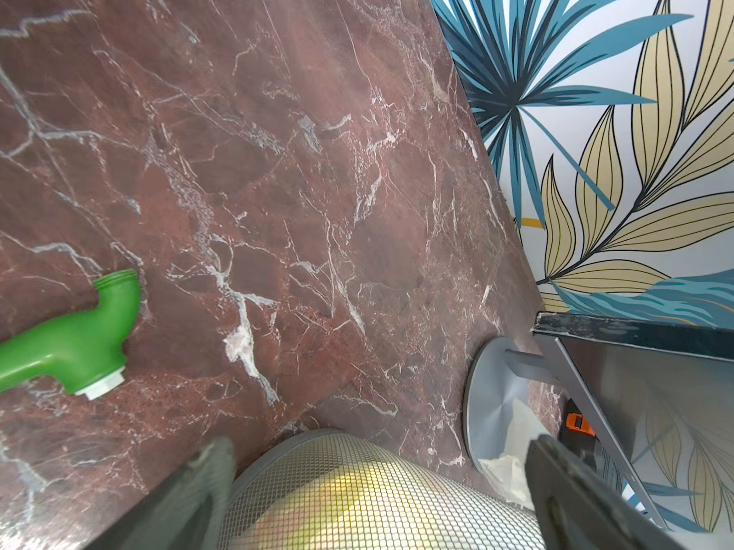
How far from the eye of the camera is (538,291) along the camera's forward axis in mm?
625

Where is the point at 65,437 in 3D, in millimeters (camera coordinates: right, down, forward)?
(-166, 84, 177)

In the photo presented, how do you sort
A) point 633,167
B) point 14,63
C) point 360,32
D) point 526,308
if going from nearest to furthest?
1. point 14,63
2. point 360,32
3. point 633,167
4. point 526,308

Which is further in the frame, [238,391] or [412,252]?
[412,252]

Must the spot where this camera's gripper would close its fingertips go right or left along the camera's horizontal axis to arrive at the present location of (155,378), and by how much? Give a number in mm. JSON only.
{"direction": "left", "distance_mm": 140}

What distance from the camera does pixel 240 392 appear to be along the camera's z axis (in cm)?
23.8

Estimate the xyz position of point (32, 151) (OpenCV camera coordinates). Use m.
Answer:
(-0.179, -0.062, 0.173)

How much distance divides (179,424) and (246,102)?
0.744ft

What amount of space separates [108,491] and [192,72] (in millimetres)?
258

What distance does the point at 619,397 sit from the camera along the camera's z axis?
20.1 centimetres

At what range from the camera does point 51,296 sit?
0.574 feet

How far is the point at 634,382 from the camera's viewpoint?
178 millimetres

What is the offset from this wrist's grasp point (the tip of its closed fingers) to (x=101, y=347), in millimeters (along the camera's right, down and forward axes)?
(-147, -14, 77)

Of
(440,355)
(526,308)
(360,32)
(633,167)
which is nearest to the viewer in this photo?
(360,32)

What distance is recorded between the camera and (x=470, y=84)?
484 millimetres

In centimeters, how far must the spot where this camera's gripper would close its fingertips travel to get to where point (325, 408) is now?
20.6

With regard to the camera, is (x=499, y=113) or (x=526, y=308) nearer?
(x=499, y=113)

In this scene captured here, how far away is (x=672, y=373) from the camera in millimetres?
153

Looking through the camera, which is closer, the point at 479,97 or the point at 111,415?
the point at 111,415

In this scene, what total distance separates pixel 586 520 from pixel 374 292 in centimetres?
26.7

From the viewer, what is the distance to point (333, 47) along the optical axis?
1.000 ft

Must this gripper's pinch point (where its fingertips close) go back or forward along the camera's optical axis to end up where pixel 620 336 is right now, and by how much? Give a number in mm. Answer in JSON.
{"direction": "forward", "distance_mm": 62}

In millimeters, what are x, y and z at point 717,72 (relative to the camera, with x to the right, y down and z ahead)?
(402, -217, 334)

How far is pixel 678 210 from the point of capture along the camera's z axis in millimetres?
438

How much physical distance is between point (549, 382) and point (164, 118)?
55.0cm

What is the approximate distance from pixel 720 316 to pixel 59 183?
0.846 metres

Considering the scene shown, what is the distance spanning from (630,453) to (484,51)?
0.500 meters
